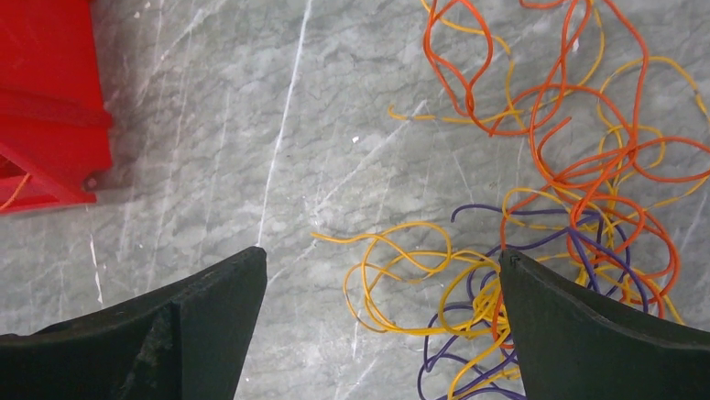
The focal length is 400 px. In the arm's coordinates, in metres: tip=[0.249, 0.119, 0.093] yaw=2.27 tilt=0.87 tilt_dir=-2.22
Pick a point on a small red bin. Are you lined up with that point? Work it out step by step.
Small red bin: pixel (55, 118)
Going straight down, the gripper lands at: (423, 235)
Gap right in the picture ≈ -0.214 m
Gap up in the picture ≈ 0.070 m
Picture right, in the arm's axes = (cos(yaw), sin(yaw)) = (cos(2.27), sin(2.27)) = (-0.644, 0.765)
Picture up, in the arm's axes = (-sin(yaw), cos(yaw)) = (-0.765, -0.644)
Move = gap right × picture right + gap up × picture up = -0.214 × (-0.644, 0.765) + 0.070 × (-0.765, -0.644) = (0.084, -0.209) m
New position = tip + move = (0.249, 0.119) + (0.084, -0.209) = (0.333, -0.090) m
Distance to move = √(0.084² + (-0.209)²) = 0.225 m
Lined up (within 0.02 m)? 0.225 ≥ 0.02, so no
